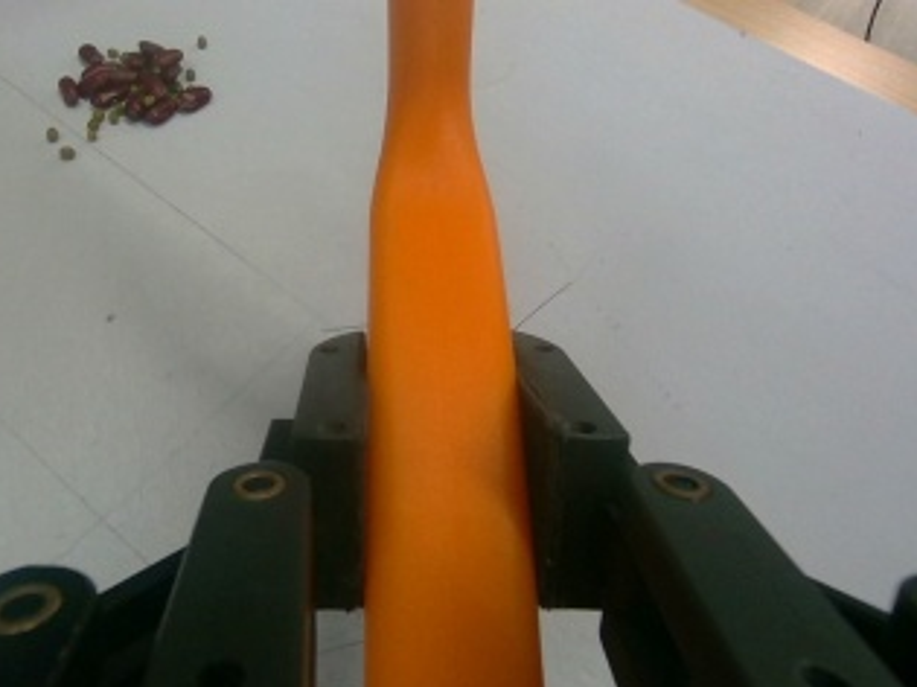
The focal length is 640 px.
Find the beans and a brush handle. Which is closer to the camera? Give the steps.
Beans: at (129, 80), depth ~ 26.2 cm
Brush handle: at (438, 292), depth ~ 10.2 cm
Compare the depths: 10.2 < 26.2
Closer to the camera: brush handle
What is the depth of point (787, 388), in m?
0.228
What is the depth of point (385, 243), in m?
0.113
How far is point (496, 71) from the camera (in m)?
0.301
